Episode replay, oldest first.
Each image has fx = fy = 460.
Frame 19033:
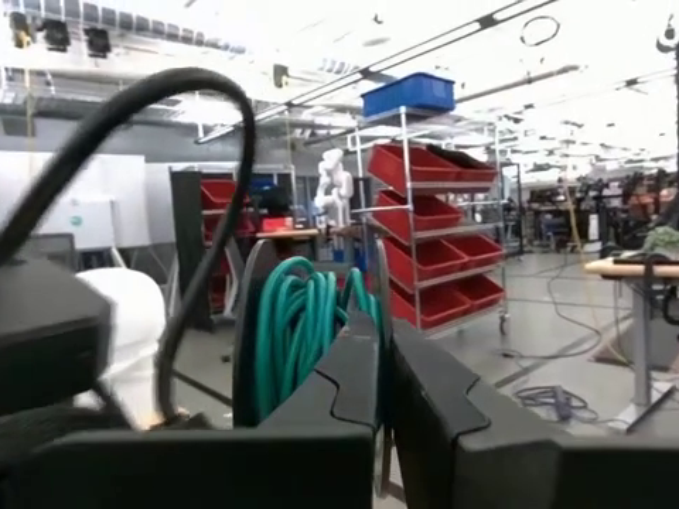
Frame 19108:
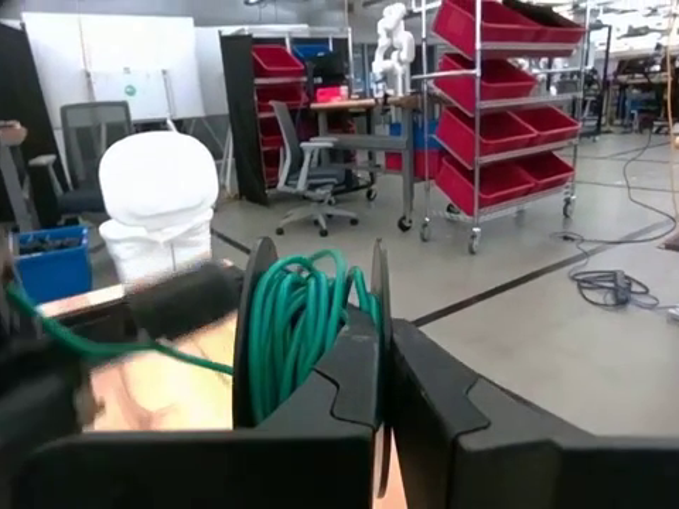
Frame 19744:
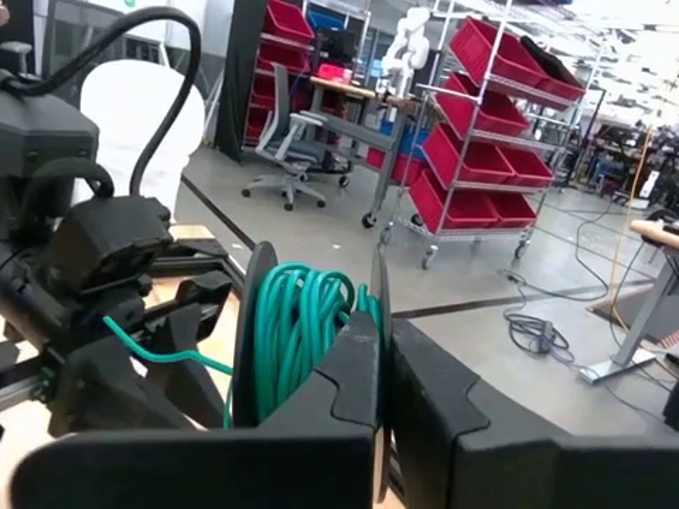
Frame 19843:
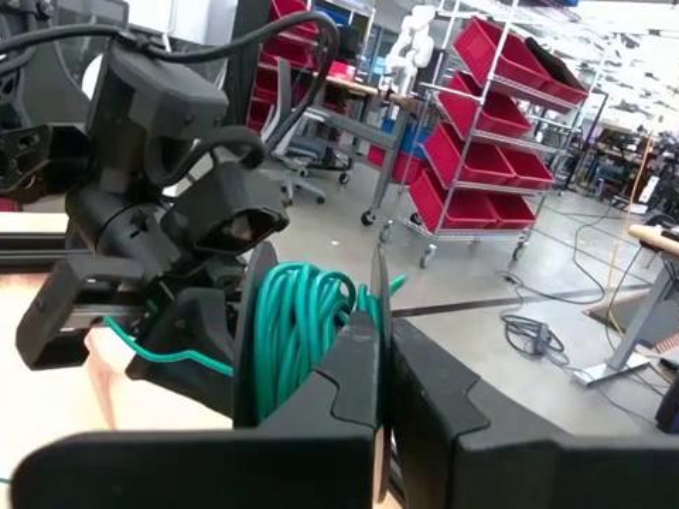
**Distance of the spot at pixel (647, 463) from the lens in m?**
roughly 0.04m

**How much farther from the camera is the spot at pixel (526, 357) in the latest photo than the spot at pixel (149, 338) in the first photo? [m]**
0.52m

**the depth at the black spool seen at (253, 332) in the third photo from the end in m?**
roughly 0.11m

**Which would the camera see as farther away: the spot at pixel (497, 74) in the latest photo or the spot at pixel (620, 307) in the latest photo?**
the spot at pixel (620, 307) in the latest photo

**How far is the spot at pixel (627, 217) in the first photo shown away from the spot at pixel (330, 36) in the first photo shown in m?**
roughly 4.01m

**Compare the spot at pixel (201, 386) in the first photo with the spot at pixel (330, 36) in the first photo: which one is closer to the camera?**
the spot at pixel (201, 386) in the first photo

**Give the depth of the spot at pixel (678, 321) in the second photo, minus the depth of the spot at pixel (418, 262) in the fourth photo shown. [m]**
-1.15m

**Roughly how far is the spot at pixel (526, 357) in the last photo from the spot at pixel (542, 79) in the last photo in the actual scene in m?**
roughly 1.79m

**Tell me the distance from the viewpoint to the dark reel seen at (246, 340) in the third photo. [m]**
roughly 0.11m

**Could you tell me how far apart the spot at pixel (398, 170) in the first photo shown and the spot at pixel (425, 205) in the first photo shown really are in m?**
roughly 0.36m

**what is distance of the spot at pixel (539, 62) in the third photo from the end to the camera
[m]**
roughly 3.35m

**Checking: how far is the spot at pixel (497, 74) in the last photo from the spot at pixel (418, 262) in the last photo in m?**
roughly 1.27m

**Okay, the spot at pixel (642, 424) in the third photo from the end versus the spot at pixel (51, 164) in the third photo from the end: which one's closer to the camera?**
the spot at pixel (642, 424) in the third photo from the end

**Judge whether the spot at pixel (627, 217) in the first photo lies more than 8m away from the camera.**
nope

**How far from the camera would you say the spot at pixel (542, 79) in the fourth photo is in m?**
roughly 2.92m

